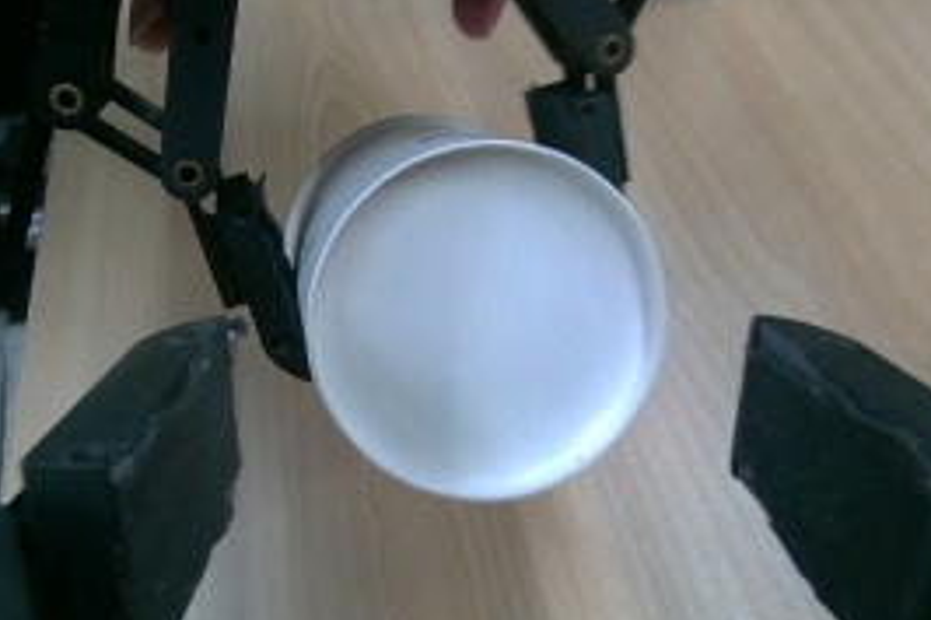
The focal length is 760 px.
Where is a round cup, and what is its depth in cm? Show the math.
Pixel: (474, 257)
Edges: (418, 484), (517, 144)
Span in the image = √((517 - 418)² + (484 - 144)²) = 354 px
Real span ≈ 4.5 cm
Depth = focal length × real span / span in the image = 760 × 4.5 / 354 = 9.7 cm
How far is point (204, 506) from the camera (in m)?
0.081
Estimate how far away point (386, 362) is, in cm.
9.7
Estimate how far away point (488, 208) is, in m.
0.094
